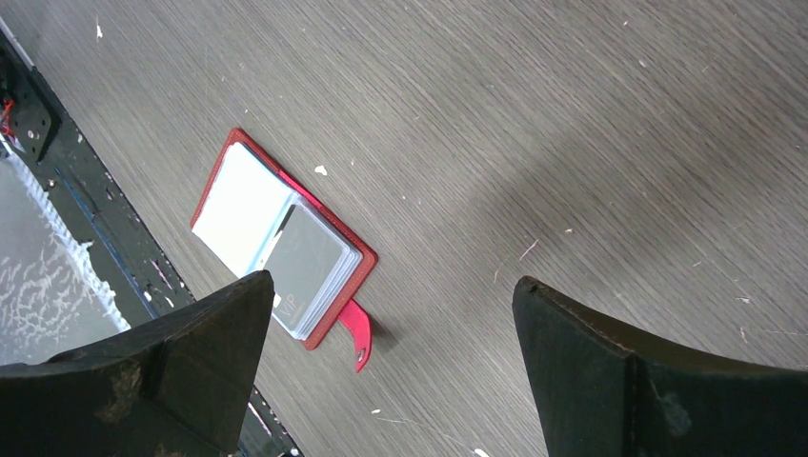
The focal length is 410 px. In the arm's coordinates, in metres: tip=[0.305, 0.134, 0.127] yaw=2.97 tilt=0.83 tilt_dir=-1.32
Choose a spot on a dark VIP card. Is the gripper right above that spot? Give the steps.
Dark VIP card: pixel (307, 251)
Where the gripper would land: (472, 239)
Gap right in the image ≈ -0.118 m
Gap up in the image ≈ -0.014 m
Image right, in the arm's axes = (cos(yaw), sin(yaw)) = (cos(2.97), sin(2.97)) = (-0.985, 0.171)
Image up, in the arm's axes = (-sin(yaw), cos(yaw)) = (-0.171, -0.985)
Move = gap right × image right + gap up × image up = -0.118 × (-0.985, 0.171) + (-0.014) × (-0.171, -0.985) = (0.119, -0.006) m
Goal = tip + move = (0.305, 0.134) + (0.119, -0.006) = (0.424, 0.128) m
Length of the move = √(0.119² + (-0.006)²) = 0.119 m
Lined up (within 0.02 m)? 0.119 ≥ 0.02, so no
